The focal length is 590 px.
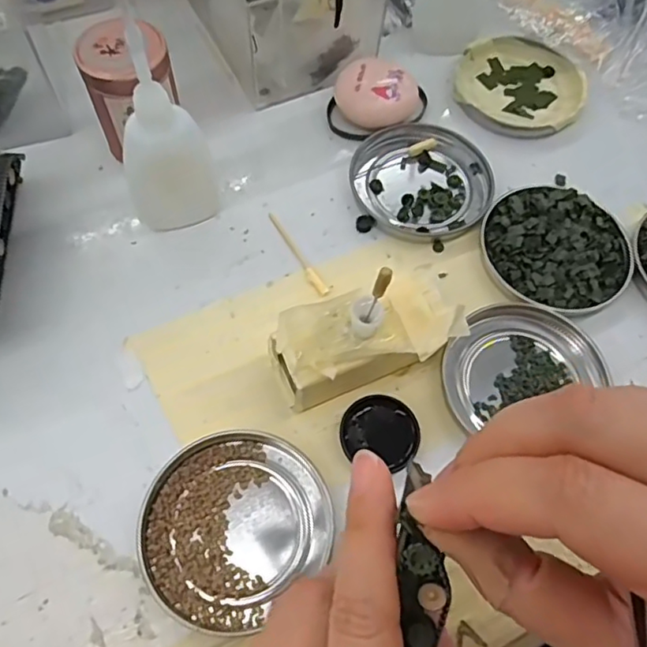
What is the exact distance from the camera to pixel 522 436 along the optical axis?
145 millimetres

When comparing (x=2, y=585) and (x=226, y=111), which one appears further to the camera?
(x=226, y=111)

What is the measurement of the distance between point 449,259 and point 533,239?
4.5 centimetres

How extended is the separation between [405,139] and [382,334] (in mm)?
150

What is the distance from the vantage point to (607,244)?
0.31 meters

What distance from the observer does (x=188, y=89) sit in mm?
366

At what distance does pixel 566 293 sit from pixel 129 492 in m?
0.23

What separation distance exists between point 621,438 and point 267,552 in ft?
0.54

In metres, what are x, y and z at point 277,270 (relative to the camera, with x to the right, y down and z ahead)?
(-0.024, -0.028, 0.313)

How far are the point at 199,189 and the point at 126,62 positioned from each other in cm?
7.0

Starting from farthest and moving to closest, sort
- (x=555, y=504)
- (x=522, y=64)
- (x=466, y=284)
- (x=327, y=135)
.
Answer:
(x=522, y=64)
(x=327, y=135)
(x=466, y=284)
(x=555, y=504)

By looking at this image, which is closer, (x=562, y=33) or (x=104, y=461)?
(x=104, y=461)

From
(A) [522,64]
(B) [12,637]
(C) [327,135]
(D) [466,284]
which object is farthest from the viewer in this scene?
(A) [522,64]

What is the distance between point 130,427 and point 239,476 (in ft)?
0.18

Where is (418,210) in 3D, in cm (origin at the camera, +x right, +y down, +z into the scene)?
(5.3, -6.4, 33.2)

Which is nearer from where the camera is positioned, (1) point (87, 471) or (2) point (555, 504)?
(2) point (555, 504)

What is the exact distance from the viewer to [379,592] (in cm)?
15.7

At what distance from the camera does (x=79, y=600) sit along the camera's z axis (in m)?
0.24

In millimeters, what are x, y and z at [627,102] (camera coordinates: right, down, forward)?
(192, -140, 373)

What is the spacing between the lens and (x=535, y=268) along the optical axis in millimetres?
312

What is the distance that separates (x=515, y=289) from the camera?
30.4cm

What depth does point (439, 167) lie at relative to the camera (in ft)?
1.14

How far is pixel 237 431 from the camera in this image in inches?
10.72
